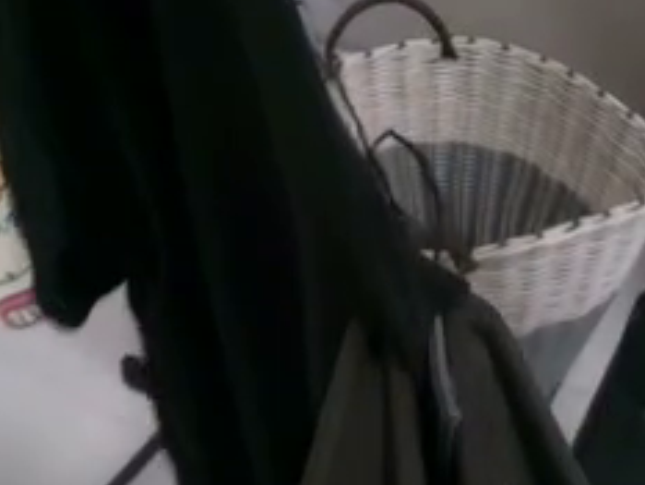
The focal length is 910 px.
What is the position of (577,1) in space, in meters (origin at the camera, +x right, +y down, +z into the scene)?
(0.460, -0.431, 1.680)

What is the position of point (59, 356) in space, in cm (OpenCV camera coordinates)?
(-39.7, 17.3, 136.3)

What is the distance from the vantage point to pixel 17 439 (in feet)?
4.127

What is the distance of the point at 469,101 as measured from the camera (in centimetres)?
109.4

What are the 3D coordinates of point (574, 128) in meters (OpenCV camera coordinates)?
(0.280, -0.124, 1.022)

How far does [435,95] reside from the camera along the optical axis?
3.617ft

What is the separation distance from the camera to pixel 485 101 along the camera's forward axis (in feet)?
3.549

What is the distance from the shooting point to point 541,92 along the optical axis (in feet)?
3.386

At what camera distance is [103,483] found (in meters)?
1.204

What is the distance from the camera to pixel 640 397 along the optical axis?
2.066 feet

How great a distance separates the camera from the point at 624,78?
5.617ft

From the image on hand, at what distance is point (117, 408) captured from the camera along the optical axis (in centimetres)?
129.1
